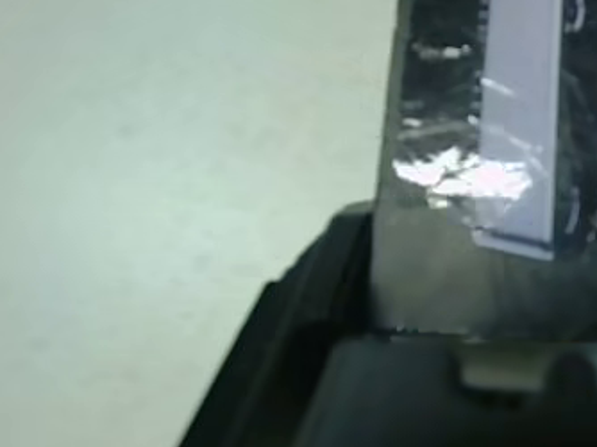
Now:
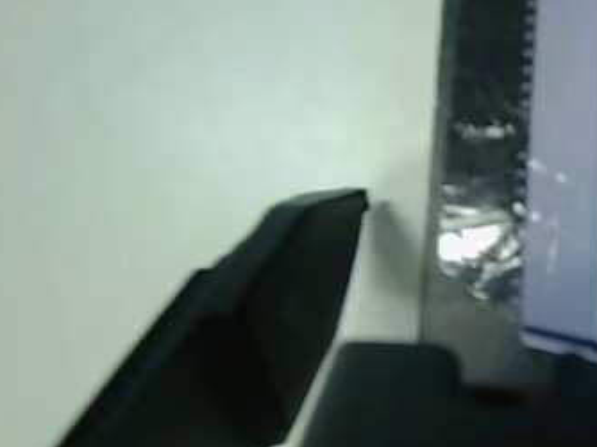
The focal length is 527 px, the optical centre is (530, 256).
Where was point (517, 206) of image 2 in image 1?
moved
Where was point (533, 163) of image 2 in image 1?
moved
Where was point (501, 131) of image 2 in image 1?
moved
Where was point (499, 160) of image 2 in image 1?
moved
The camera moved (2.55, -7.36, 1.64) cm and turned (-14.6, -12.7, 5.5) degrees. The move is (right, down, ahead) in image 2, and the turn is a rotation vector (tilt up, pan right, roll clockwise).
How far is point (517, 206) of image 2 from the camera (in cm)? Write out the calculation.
Match in image 1: it moved, so can't triangulate
Depth by eye ≈ 8.6 cm
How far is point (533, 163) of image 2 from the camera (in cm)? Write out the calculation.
Match in image 1: it moved, so can't triangulate
Depth by eye ≈ 8.6 cm
